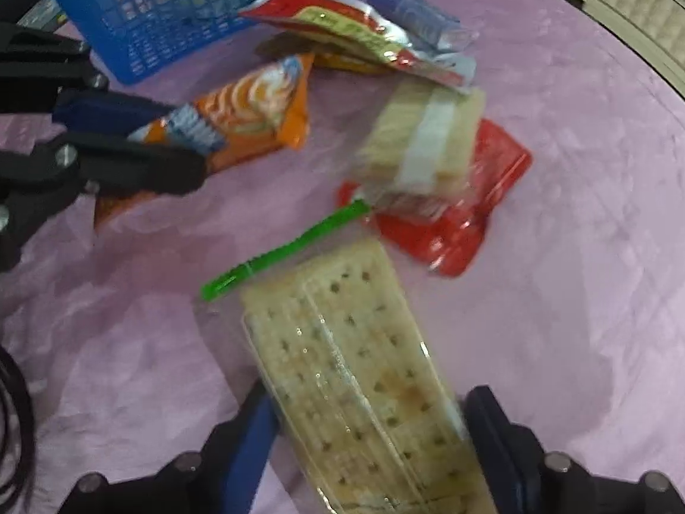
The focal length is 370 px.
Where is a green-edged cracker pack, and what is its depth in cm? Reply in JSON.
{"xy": [353, 386], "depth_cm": 10.2}
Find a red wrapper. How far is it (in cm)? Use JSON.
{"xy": [466, 211], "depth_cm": 12.7}
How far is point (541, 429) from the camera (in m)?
0.109
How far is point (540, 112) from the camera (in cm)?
15.7
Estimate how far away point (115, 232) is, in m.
0.132
